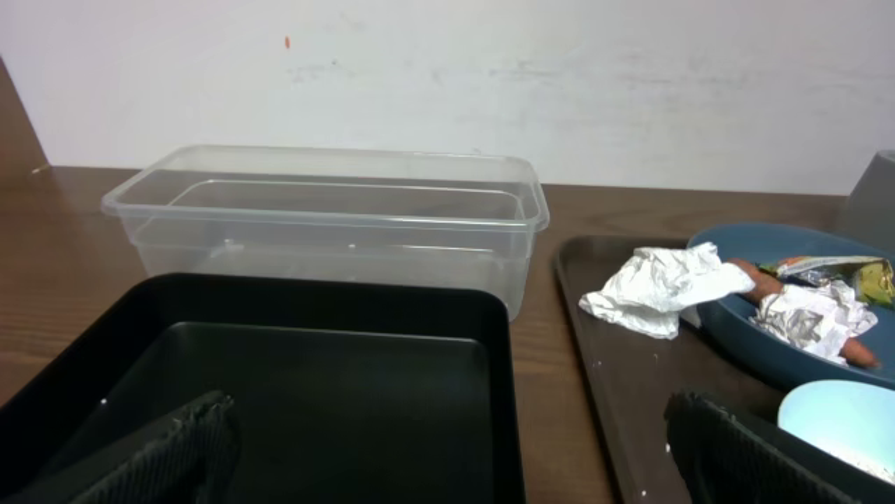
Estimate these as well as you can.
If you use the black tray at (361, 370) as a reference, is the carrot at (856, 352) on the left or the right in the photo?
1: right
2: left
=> 1
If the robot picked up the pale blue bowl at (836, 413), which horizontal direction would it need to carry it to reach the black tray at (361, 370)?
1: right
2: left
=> 2
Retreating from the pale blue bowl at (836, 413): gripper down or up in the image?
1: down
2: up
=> 2
